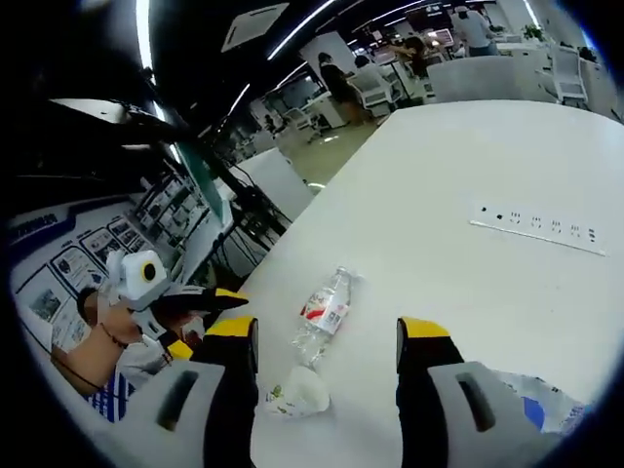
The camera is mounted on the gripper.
(1) distance from camera to the point at <331, 262>?
Solution: 41 cm
(2) Is the point at <266, 155> less than 400 cm away from where the picture was taken? Write 1 for yes and 0 for no.
Solution: 1
(3) Tell me if the point at <233, 111> is nearer to the camera than 200 cm. Write 1 for yes and 0 for no.
Solution: 0
(4) What distance is the point at <386, 126> from the camera at?
Solution: 74 cm
(5) How much distance separates the camera from the point at <270, 54>?
Solution: 385 cm
(6) Estimate how far from the lens the point at <169, 207> is.
Solution: 344 cm
(7) How far into the scene is the point at <366, 131>, counting from the camera?
Solution: 301 cm
(8) What's the as-the-crow-flies distance from the point at <169, 207> to the point at <266, 155>?
Solution: 314 cm
